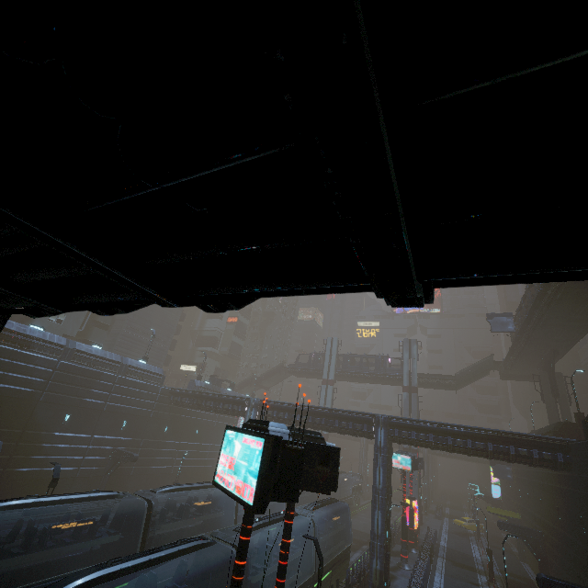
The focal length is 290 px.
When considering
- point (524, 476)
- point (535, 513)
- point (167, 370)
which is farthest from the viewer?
point (167, 370)

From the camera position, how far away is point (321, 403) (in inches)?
2060

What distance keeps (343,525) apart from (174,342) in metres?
43.2

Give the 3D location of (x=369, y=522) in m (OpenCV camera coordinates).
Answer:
(11.82, 35.60, 45.84)

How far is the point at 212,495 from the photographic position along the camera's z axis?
23062 millimetres

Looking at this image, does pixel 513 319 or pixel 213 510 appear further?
pixel 513 319

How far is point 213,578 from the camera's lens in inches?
477

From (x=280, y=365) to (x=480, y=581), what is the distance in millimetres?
41257

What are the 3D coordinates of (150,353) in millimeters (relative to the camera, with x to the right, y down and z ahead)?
(-23460, 9669, 47969)

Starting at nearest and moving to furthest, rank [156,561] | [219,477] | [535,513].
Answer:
[219,477]
[156,561]
[535,513]

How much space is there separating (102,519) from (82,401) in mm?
17094

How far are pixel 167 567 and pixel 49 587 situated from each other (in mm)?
12010

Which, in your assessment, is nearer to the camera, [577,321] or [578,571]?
[578,571]

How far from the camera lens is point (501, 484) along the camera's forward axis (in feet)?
165

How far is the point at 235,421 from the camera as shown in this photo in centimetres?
4884

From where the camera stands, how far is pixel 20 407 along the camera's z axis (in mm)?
24766

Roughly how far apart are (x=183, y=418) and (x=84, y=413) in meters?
12.8

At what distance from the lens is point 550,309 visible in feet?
87.1

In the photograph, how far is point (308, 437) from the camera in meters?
9.73

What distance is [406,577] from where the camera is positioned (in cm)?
2509

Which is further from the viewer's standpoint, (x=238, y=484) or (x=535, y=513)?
(x=535, y=513)

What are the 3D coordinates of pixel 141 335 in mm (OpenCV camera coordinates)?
(-24292, 6638, 46688)

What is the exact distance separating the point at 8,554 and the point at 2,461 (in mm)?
16657
